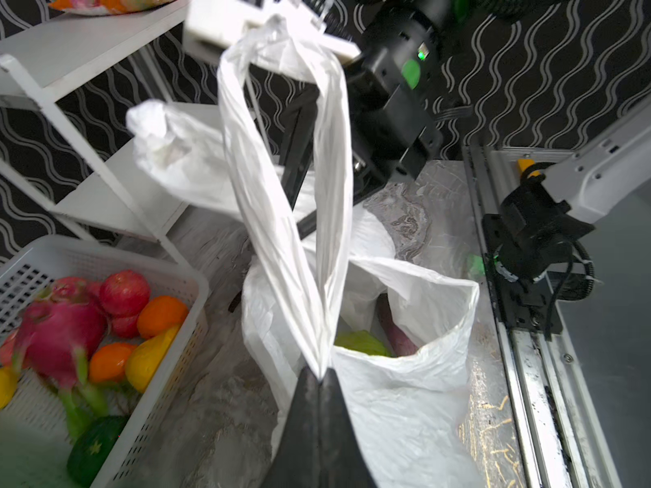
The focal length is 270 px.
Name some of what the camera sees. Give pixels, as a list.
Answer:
- ruffled green cabbage [360,343]
- long handle [258,190]

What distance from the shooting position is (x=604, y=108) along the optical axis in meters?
0.51

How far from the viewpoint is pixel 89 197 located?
394 mm

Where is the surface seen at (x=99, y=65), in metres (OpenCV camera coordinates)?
(-0.210, -0.155, 0.241)

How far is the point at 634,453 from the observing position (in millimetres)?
317

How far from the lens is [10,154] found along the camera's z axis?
418 mm

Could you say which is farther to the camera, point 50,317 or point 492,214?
point 492,214

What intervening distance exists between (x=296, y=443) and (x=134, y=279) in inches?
16.43

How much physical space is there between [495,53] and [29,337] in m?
0.79

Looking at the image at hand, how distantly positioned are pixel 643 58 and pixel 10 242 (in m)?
1.07

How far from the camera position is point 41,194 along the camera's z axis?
0.38 metres

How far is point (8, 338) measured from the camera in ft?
1.32

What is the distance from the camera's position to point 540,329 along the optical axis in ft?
1.27

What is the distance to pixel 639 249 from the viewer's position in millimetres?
446

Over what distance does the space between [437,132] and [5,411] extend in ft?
2.05

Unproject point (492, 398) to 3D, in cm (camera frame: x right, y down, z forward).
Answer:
(21.1, 18.1, 35.8)

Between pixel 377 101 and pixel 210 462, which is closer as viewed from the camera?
pixel 377 101

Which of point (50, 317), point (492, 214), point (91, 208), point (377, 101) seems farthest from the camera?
point (492, 214)
